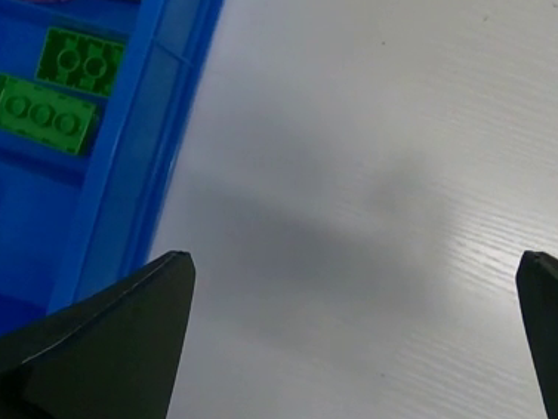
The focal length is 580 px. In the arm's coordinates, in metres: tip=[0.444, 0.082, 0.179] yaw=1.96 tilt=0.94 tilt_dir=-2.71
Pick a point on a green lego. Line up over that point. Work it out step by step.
Green lego: at (36, 113)
Going straight down, the gripper lands at: (375, 245)
Offset right in the picture ≈ -0.199 m
Offset up in the picture ≈ 0.077 m
Picture right, in the arm's axes = (cos(yaw), sin(yaw)) = (cos(1.96), sin(1.96)) = (-0.379, 0.925)
Picture up, in the arm's axes = (-sin(yaw), cos(yaw)) = (-0.925, -0.379)
Move = offset right * picture right + offset up * picture up = -0.199 * (-0.379, 0.925) + 0.077 * (-0.925, -0.379) = (0.004, -0.213) m
Target = tip + move = (0.444, 0.082) + (0.004, -0.213) = (0.448, -0.131) m
Length of the move = sqrt(0.004^2 + (-0.213)^2) = 0.213 m
Lined up already (within 0.02 m)? 0.213 >= 0.02, so no
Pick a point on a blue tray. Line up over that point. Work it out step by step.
Blue tray: at (55, 225)
Going straight down, the gripper lands at: (375, 245)
Offset right in the picture ≈ -0.190 m
Offset up in the picture ≈ 0.012 m
Picture right, in the arm's axes = (cos(yaw), sin(yaw)) = (cos(1.96), sin(1.96)) = (-0.379, 0.925)
Picture up, in the arm's axes = (-sin(yaw), cos(yaw)) = (-0.925, -0.379)
Move = offset right * picture right + offset up * picture up = -0.190 * (-0.379, 0.925) + 0.012 * (-0.925, -0.379) = (0.061, -0.180) m
Target = tip + move = (0.444, 0.082) + (0.061, -0.180) = (0.505, -0.098) m
Length of the move = sqrt(0.061^2 + (-0.180)^2) = 0.190 m
Lined up already (within 0.02 m)? 0.190 >= 0.02, so no
